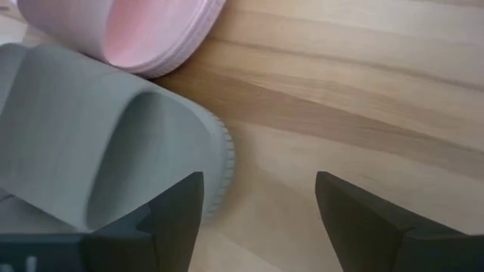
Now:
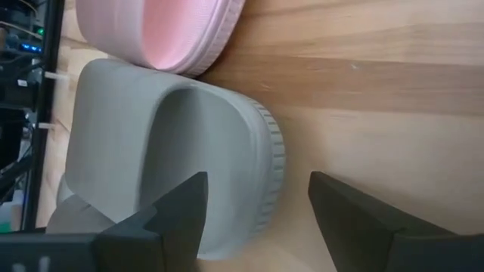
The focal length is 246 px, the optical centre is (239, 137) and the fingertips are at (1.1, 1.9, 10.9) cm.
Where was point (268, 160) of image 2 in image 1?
[223, 162]
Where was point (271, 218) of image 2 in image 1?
[218, 208]
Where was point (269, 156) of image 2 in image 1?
[224, 158]
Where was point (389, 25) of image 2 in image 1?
[313, 76]
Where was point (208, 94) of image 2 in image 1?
[171, 101]
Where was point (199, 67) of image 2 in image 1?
[157, 72]
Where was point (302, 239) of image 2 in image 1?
[242, 225]
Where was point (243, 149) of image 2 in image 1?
[205, 152]
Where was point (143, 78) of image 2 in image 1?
[108, 76]
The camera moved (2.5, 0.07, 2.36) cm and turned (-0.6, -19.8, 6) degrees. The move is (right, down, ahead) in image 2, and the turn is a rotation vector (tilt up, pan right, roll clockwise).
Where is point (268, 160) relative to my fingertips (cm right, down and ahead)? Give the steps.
In image 1: (223, 162)
Lens distortion: small
Without the rotation = (223, 162) rotated by (0.6, 19.8, -6) degrees = (312, 157)
Parallax in x = 312 - 268 = 44 px
Pixels from centre = 312 - 239 = 73 px
Depth = (focal length · move right - pixels from centre · move ahead) / parallax = (246 · 2.5 - 73 · 2.36) / 44 = (615 - 172.28) / 44 = 442.72 / 44 = 10.1 cm
Right of the camera = (x - centre x) · depth / focal length = (268 - 239) · 10.1 / 246 = 1.2 cm
Down from the camera = (y - centre y) · depth / focal length = (160 - 137) · 10.1 / 246 = 0.9 cm
Offset = (right, down, depth) - fingertips = (1.2, 0.9, 10.1) - (1.1, 1.9, 10.9) = (0.1, -1.0, -0.8) cm
If I closed now, would that point be between the fingertips? maybe
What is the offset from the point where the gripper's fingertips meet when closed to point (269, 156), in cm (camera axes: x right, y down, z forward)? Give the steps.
In image 1: (224, 158)
Lens distortion: small
Without the rotation = (224, 158) rotated by (0.6, 19.8, -6) degrees = (313, 153)
Parallax in x = 313 - 269 = 44 px
Pixels from centre = 313 - 239 = 74 px
Depth = (focal length · move right - pixels from centre · move ahead) / parallax = (246 · 2.5 - 74 · 2.36) / 44 = (615 - 174.64) / 44 = 440.36 / 44 = 10.0 cm
Right of the camera = (x - centre x) · depth / focal length = (269 - 239) · 10.0 / 246 = 1.2 cm
Down from the camera = (y - centre y) · depth / focal length = (156 - 137) · 10.0 / 246 = 0.8 cm
Offset = (right, down, depth) - fingertips = (1.2, 0.8, 10.0) - (1.1, 1.9, 10.9) = (0.1, -1.1, -0.9) cm
If I closed now, would that point be between the fingertips? maybe
